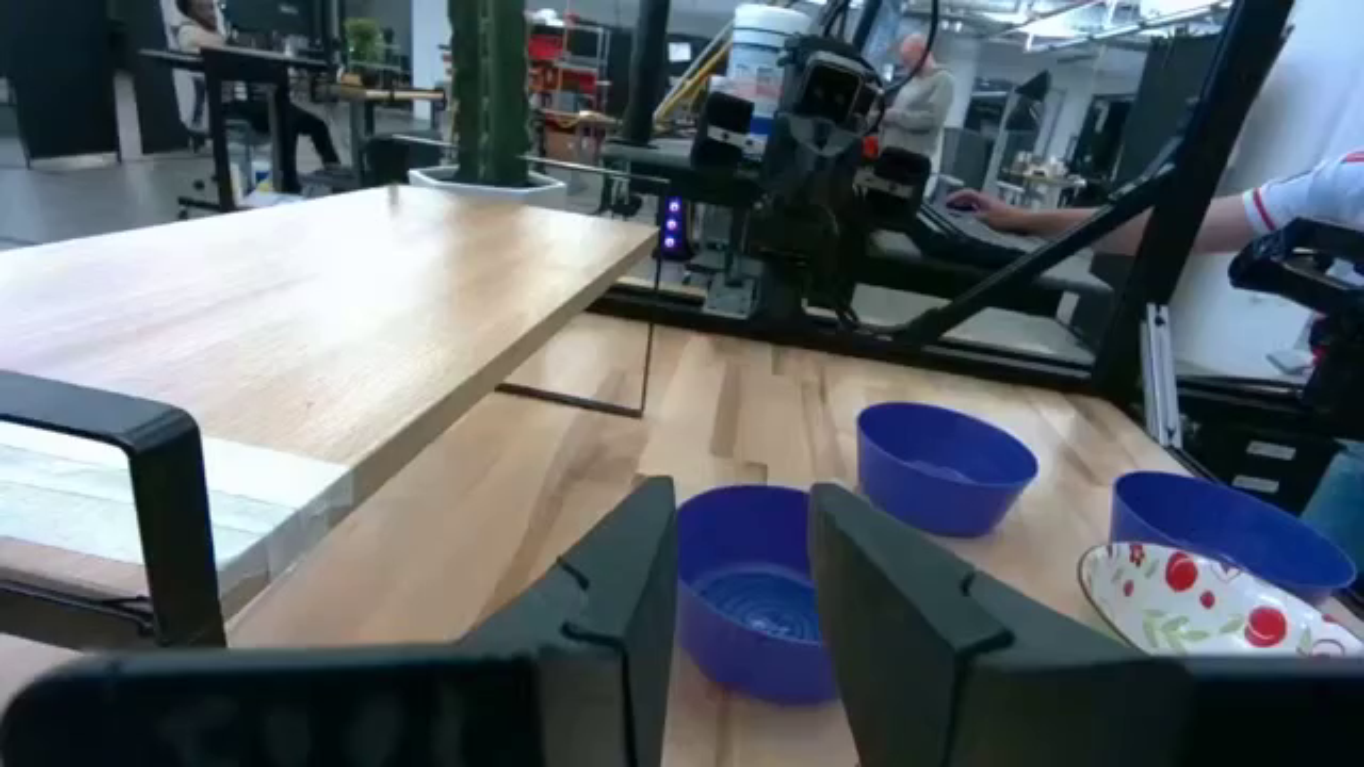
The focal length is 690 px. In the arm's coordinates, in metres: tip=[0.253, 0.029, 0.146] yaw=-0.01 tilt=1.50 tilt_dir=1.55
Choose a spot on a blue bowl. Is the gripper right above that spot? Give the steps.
Blue bowl: pixel (747, 589)
Spot straight below the gripper: (721, 657)
Gap right in the picture ≈ 0.042 m
Gap up in the picture ≈ 0.192 m
Picture right, in the arm's axes = (cos(yaw), sin(yaw)) = (cos(-0.01), sin(-0.01)) = (1.000, -0.010)
Picture up, in the arm's axes = (-sin(yaw), cos(yaw)) = (0.010, 1.000)
Move = gap right × picture right + gap up × picture up = 0.042 × (1.000, -0.010) + 0.192 × (0.010, 1.000) = (0.044, 0.192) m
Target = tip + move = (0.253, 0.029) + (0.044, 0.192) = (0.297, 0.221) m
Length of the move = √(0.044² + 0.192²) = 0.197 m
Lined up (within 0.02 m)? 0.197 ≥ 0.02, so no
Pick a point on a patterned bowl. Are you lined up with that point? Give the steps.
Patterned bowl: pixel (1181, 604)
Spot straight below the gripper: (721, 657)
Gap right in the picture ≈ 0.247 m
Gap up in the picture ≈ 0.167 m
Picture right, in the arm's axes = (cos(yaw), sin(yaw)) = (cos(-0.01), sin(-0.01)) = (1.000, -0.010)
Picture up, in the arm's axes = (-sin(yaw), cos(yaw)) = (0.010, 1.000)
Move = gap right × picture right + gap up × picture up = 0.247 × (1.000, -0.010) + 0.167 × (0.010, 1.000) = (0.249, 0.165) m
Target = tip + move = (0.253, 0.029) + (0.249, 0.165) = (0.502, 0.194) m
Length of the move = √(0.249² + 0.165²) = 0.299 m
Lined up (within 0.02 m)? 0.299 ≥ 0.02, so no
